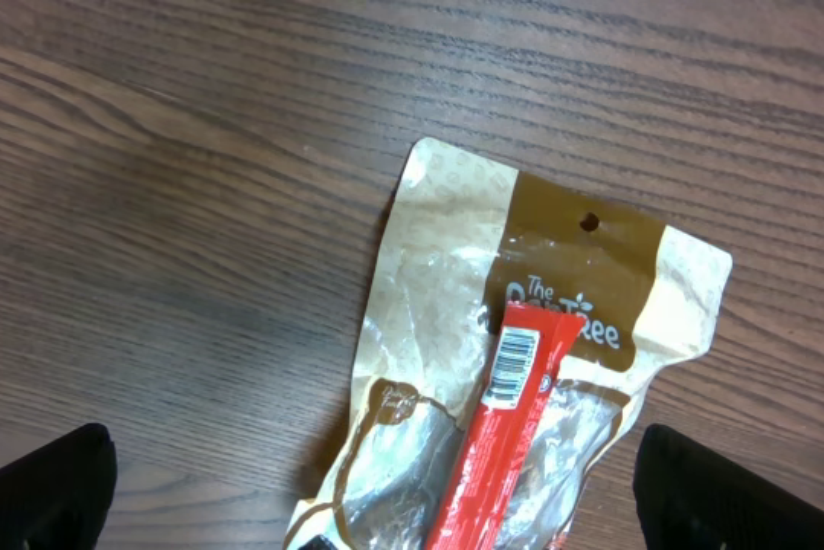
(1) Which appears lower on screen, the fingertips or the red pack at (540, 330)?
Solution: The fingertips are lower in the photo.
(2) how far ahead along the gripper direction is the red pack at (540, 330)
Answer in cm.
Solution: About 8.7 cm, forward only.
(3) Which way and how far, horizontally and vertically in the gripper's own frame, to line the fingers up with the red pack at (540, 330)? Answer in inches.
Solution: Move the gripper 2.6 in to the right and 1.1 in down.
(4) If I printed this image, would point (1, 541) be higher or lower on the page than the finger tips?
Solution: Point (1, 541) is lower in the image.
